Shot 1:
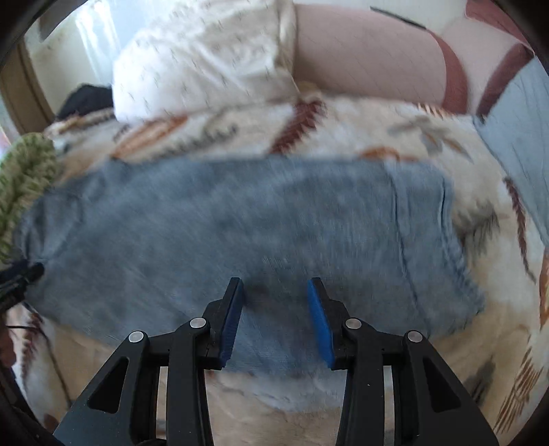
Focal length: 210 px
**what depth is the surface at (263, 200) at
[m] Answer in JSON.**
{"result_m": 0.158}

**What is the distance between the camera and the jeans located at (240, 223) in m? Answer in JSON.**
{"result_m": 0.152}

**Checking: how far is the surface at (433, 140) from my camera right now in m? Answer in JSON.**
{"result_m": 0.226}

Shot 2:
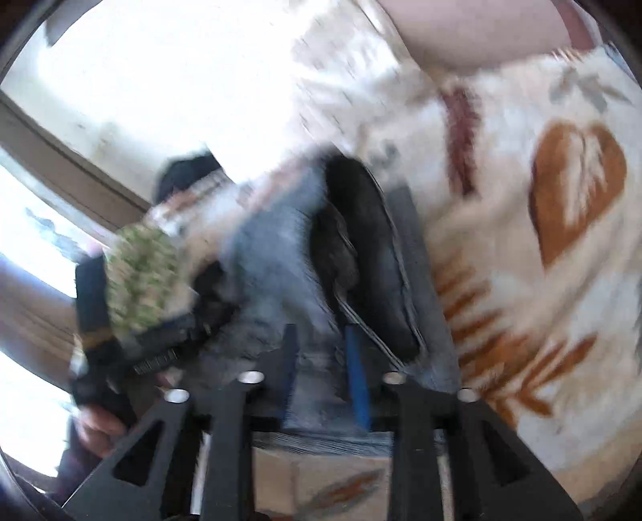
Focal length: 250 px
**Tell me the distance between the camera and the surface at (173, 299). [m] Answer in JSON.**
{"result_m": 0.437}

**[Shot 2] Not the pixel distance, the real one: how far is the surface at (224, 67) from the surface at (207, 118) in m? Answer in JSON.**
{"result_m": 0.111}

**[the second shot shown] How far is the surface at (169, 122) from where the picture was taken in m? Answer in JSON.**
{"result_m": 0.683}

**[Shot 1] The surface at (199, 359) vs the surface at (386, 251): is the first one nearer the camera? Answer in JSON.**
{"result": true}

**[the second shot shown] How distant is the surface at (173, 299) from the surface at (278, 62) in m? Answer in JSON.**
{"result_m": 0.470}

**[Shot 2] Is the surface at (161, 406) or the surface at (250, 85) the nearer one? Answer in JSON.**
{"result": "surface at (161, 406)"}

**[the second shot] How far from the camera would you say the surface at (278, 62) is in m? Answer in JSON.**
{"result_m": 0.267}

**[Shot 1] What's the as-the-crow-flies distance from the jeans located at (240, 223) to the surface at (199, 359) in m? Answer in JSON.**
{"result_m": 0.103}

